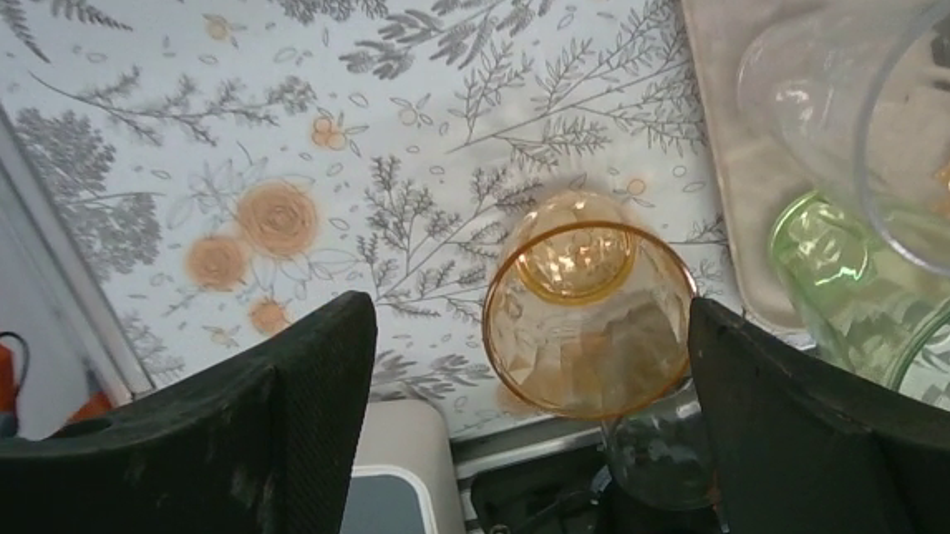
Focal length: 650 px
what sideways move puts the gripper in line with the grey-and-white box at (388, 491)? (Unit: centimeters) Answer in JSON. Use signs: + is right.

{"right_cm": -6.5}

Approach-axis distance from fingertips to the grey-and-white box at (388, 491), please. (Unit: centimeters) Answer in JSON.

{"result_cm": 1.8}

